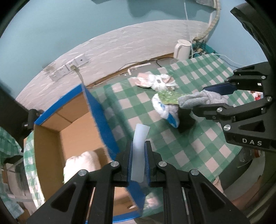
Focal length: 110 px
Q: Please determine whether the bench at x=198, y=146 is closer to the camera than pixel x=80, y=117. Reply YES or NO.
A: YES
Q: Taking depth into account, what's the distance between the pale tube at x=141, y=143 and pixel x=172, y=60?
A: approx. 104.7 centimetres
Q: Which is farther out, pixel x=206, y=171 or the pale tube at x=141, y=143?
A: pixel x=206, y=171
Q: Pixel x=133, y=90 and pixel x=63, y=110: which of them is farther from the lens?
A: pixel x=133, y=90
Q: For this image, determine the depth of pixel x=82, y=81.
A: approx. 80.0 centimetres
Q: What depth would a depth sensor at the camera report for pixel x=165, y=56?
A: approx. 92.1 centimetres
